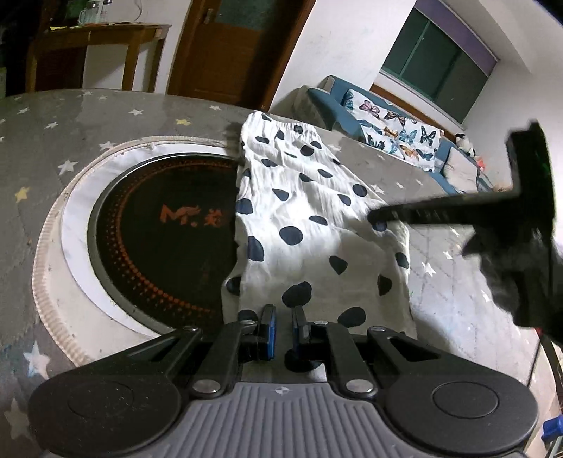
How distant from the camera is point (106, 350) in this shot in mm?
118

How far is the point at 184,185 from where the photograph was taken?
245mm

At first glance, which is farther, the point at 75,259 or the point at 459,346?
the point at 459,346

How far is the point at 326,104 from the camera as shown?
4.723 ft

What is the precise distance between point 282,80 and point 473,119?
297.0cm

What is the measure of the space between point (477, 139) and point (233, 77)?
3.28m

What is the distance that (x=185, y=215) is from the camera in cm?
21.9

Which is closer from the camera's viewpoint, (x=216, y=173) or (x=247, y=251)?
(x=247, y=251)

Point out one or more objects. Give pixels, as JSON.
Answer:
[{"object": "bench", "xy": [108, 36]}]

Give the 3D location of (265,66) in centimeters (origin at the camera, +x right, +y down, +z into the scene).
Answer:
(-15.3, -157.4, 187.4)

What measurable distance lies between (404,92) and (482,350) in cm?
306.2

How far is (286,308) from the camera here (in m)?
0.17

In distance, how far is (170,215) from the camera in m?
0.21

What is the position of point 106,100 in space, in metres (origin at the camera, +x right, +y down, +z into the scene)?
(-0.305, -0.252, 0.319)

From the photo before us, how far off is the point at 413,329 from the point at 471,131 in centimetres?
407.9

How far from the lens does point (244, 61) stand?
5.945ft

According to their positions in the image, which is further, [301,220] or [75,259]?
[301,220]

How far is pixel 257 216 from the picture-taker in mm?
223
